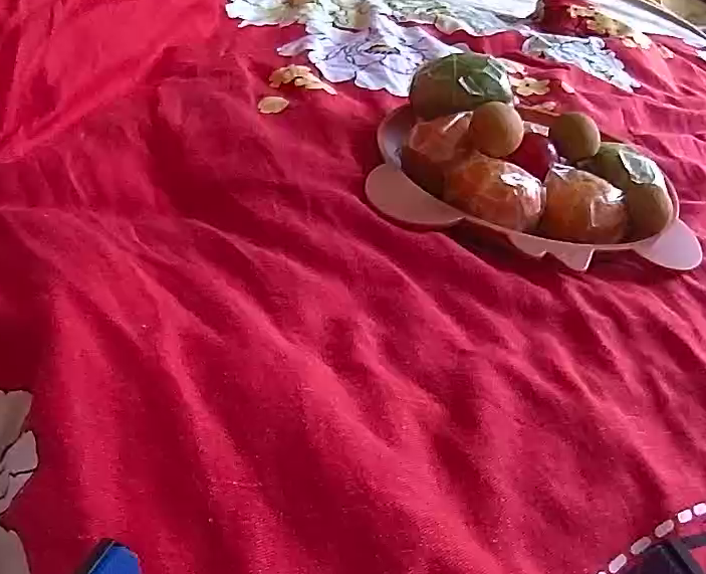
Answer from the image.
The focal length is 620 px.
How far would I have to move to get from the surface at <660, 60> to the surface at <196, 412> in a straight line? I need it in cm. About 55.6 centimetres
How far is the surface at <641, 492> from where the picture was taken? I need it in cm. About 16.7 centimetres
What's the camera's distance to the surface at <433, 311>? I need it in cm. About 22.2 centimetres
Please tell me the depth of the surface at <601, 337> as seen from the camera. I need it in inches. About 8.7 inches
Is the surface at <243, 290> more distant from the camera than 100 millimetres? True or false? True
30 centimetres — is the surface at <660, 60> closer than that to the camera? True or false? False
